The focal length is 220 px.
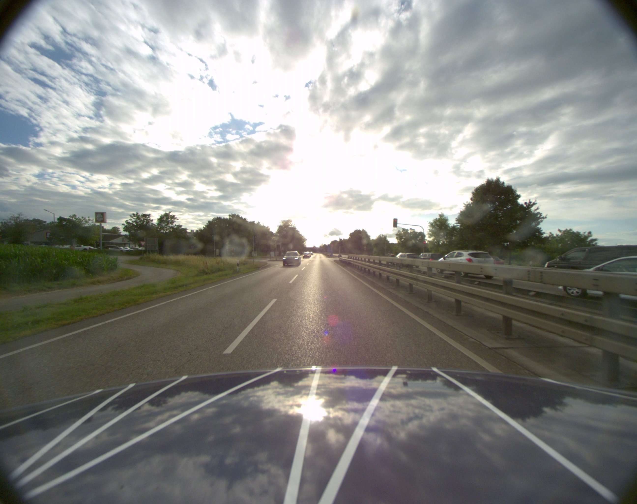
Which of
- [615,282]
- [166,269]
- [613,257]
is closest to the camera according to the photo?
[615,282]

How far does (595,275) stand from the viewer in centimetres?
688

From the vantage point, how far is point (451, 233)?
32.4 metres

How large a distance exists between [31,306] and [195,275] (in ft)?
29.2

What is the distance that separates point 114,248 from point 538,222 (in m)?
81.0

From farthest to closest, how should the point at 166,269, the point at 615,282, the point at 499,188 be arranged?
the point at 499,188 → the point at 166,269 → the point at 615,282

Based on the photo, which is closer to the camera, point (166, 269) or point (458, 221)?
point (166, 269)

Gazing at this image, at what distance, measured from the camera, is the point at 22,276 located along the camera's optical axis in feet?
36.4

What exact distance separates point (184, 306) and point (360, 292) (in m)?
6.18

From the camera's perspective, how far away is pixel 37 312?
7.60m

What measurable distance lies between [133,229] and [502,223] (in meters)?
75.7

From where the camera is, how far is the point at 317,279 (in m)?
13.4

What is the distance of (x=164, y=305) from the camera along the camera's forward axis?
24.5ft

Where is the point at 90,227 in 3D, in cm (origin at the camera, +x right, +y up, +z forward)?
(-5024, 591, 4892)

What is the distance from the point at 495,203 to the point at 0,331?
4093 cm

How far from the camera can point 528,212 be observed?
27893mm

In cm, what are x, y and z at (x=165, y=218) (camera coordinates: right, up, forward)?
(-4502, 1050, 6539)

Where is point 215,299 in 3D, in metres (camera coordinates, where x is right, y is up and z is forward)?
(-3.80, -1.64, 8.18)

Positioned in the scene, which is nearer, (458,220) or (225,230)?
(458,220)

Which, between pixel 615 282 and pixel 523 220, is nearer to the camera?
pixel 615 282

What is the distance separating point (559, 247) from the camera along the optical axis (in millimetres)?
60269

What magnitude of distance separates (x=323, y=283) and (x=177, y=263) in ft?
85.7

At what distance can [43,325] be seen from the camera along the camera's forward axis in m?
5.44
